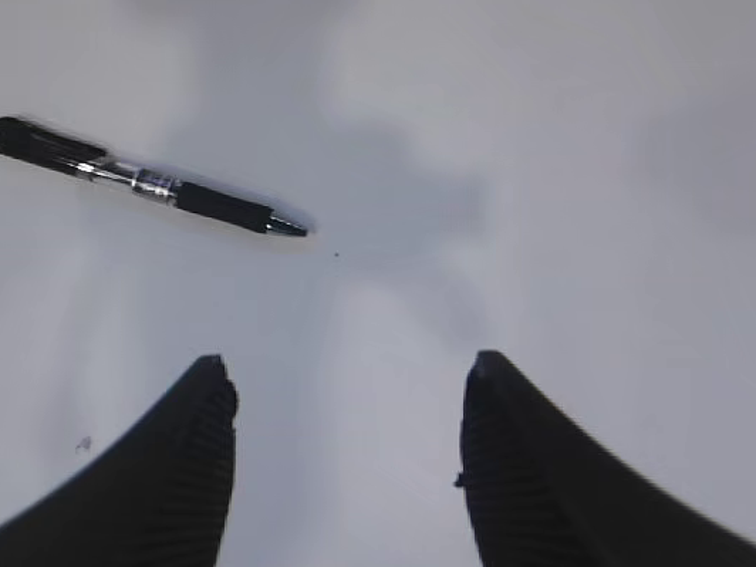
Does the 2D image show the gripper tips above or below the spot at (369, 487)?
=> above
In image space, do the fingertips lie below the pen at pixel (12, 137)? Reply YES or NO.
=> YES
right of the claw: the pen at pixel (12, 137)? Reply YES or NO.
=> NO
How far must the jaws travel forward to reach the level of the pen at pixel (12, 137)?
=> 0.182 m
